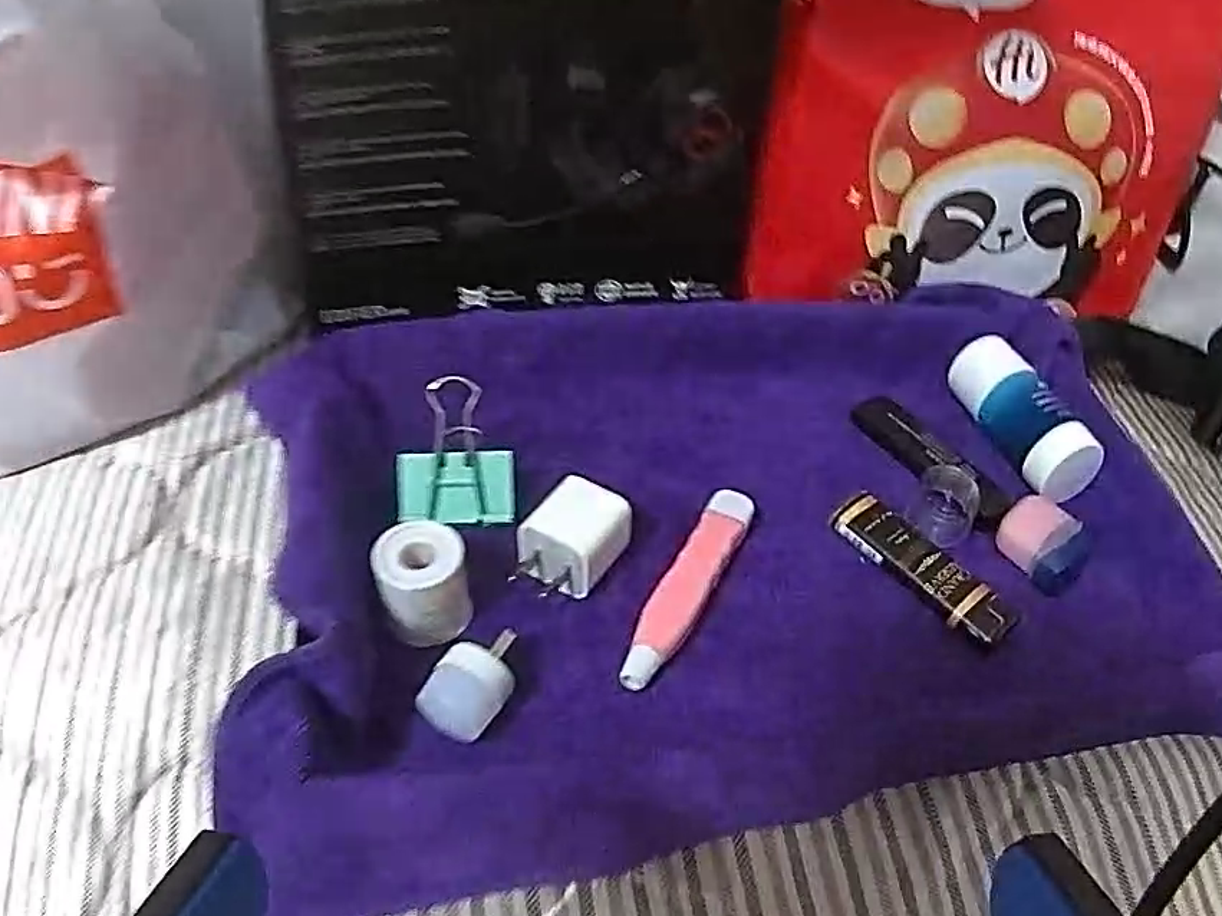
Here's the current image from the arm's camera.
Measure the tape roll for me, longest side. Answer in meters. 0.041 m
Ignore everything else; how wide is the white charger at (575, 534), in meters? 0.031 m
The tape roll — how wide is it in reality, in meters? 0.028 m
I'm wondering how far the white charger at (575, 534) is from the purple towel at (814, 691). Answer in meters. 0.094 m
